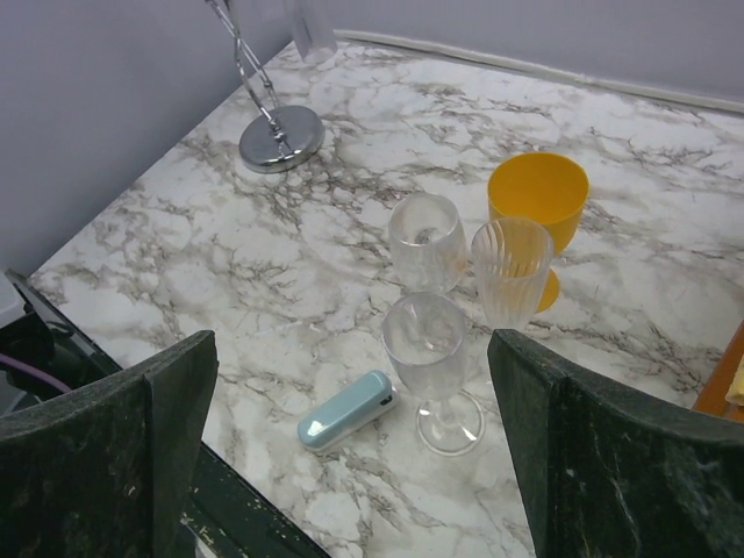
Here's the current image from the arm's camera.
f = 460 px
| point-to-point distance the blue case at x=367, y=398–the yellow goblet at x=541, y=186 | 256 mm |
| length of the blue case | 103 mm |
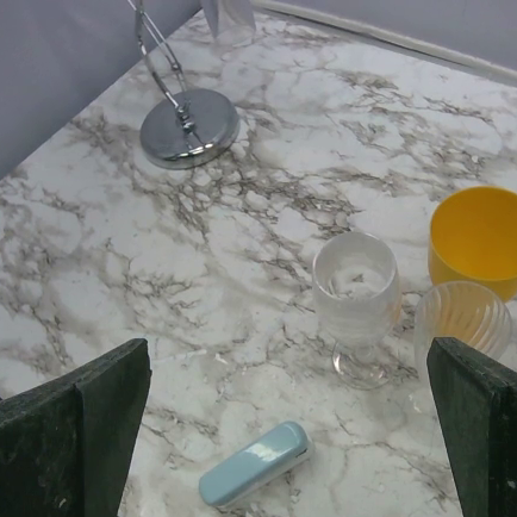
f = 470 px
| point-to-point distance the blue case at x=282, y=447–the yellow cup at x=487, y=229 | 247 mm |
